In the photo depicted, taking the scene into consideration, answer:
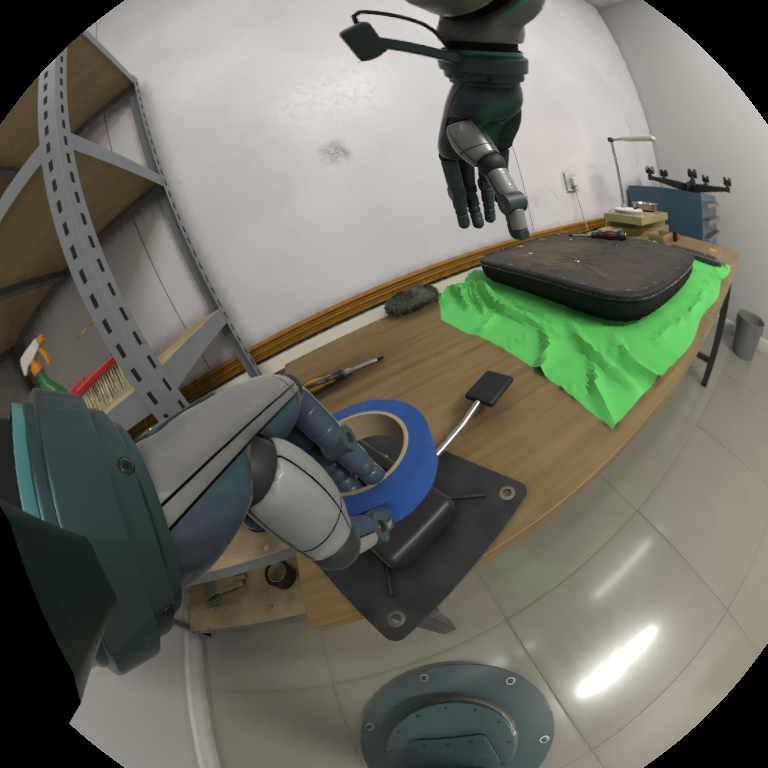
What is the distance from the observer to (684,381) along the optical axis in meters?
0.882

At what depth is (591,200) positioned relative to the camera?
2.776 feet

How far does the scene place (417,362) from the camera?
1.592 feet

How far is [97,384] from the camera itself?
0.984ft

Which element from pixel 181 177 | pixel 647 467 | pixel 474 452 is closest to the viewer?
pixel 474 452

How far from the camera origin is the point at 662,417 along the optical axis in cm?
83.4

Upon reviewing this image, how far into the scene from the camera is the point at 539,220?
2.725 feet

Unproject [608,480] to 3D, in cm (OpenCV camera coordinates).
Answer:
(86.4, 37.1, 78.5)

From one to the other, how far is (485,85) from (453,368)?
380mm

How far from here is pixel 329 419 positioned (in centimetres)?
14.0

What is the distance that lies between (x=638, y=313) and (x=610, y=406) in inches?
9.16

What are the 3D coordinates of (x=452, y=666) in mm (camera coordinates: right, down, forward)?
(193, 797, 481)

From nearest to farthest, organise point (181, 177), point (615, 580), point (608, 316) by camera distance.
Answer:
1. point (608, 316)
2. point (181, 177)
3. point (615, 580)

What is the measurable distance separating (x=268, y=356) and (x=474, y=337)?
0.570m

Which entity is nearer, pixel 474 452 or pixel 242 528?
pixel 474 452

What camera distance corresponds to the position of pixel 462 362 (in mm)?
439

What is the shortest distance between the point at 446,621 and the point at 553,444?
0.604 meters

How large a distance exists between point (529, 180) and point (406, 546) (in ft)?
3.815

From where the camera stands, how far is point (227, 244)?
59.6 cm

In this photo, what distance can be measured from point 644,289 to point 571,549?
0.818 m

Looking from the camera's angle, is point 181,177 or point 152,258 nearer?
point 181,177

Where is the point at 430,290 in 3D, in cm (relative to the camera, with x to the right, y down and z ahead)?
(11.8, -23.7, 67.5)
